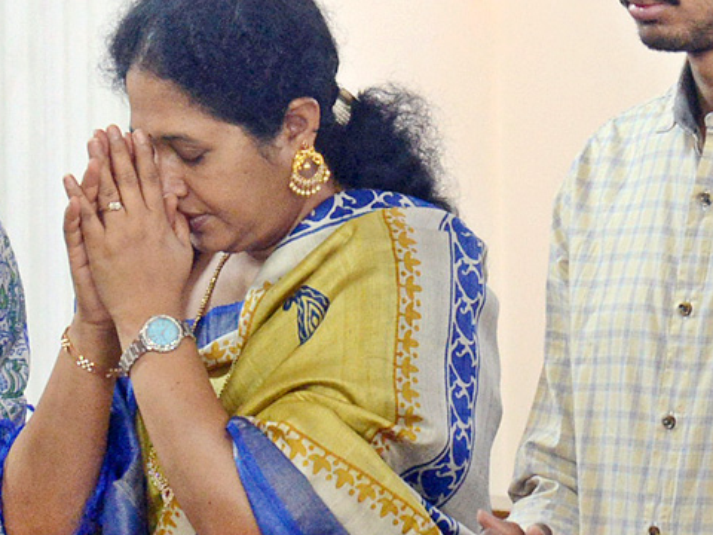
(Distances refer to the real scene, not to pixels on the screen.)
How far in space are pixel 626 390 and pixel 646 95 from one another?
361 centimetres

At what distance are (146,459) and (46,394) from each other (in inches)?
6.9

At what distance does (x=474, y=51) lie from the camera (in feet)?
27.1

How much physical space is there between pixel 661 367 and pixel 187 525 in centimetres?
59

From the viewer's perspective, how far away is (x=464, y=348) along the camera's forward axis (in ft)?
15.3

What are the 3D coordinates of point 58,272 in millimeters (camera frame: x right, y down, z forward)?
(-612, 11, 8142)

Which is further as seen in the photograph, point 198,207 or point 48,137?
point 48,137

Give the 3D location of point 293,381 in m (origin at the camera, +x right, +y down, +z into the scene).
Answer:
(-0.07, 0.13, 4.56)

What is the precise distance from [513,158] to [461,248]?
3.53m

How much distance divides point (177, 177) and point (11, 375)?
2.44 ft

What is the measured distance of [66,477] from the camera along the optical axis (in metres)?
4.64

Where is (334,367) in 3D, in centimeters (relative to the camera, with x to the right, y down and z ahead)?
(-2, 12, 454)

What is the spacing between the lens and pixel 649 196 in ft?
15.4

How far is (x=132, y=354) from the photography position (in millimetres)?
4532

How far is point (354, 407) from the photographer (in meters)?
4.49

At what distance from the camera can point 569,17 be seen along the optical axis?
326 inches

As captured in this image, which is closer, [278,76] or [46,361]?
[278,76]

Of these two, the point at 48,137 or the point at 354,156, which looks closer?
the point at 354,156

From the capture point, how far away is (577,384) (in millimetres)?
4700

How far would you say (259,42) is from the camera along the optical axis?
4783 millimetres

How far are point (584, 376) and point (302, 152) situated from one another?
45 centimetres
